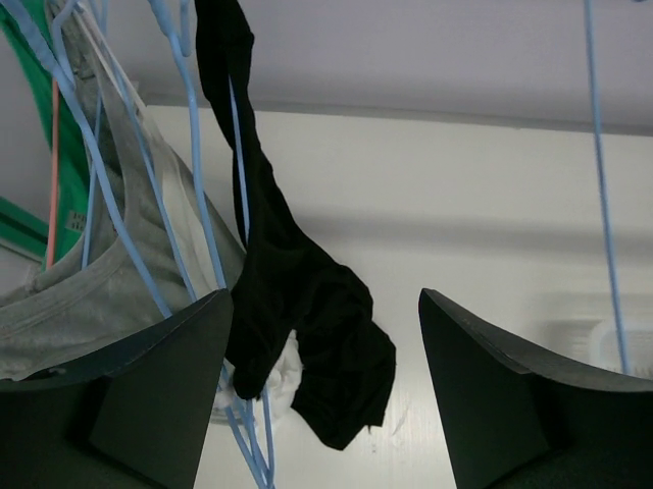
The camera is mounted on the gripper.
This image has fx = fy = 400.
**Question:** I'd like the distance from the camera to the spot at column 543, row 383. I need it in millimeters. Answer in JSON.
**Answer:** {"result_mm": 65}

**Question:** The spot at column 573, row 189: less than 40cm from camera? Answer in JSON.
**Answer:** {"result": false}

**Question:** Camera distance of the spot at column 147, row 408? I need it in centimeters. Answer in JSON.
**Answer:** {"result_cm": 8.3}

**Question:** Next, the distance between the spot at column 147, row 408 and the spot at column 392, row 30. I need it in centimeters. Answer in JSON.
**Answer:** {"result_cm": 58.6}

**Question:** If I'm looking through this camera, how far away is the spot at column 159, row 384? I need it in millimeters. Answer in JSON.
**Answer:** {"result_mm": 89}

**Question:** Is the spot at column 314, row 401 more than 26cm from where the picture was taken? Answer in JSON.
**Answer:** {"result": true}

